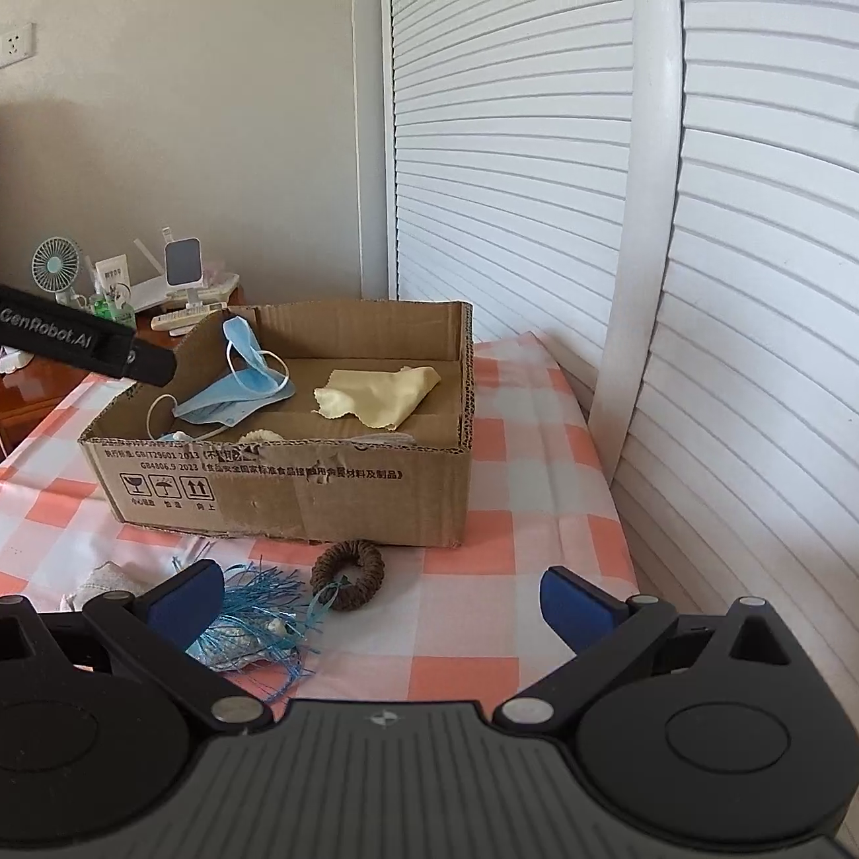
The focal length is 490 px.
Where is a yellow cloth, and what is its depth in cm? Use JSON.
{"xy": [380, 398], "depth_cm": 41.3}
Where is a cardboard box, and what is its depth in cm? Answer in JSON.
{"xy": [318, 484], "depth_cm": 27.8}
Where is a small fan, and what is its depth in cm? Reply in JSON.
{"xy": [57, 258], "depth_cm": 69.6}
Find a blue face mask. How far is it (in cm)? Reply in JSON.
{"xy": [233, 398], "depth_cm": 40.5}
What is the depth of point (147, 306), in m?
0.832
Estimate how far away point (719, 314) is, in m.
0.258
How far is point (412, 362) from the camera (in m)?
0.489
